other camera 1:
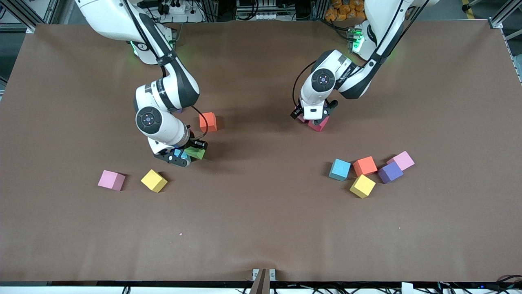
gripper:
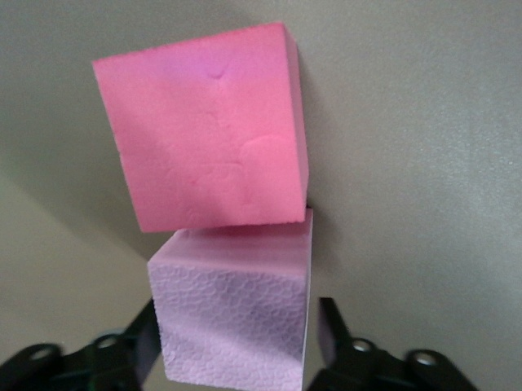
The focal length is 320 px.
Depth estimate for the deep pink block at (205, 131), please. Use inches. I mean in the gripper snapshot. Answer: approx. 3.7 in
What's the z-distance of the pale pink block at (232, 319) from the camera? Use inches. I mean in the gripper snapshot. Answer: approx. 4.6 in
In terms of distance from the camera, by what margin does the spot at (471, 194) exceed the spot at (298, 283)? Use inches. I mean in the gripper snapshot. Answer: approx. 1.6 in
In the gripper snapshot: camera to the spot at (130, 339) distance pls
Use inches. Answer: approx. 4.6 in
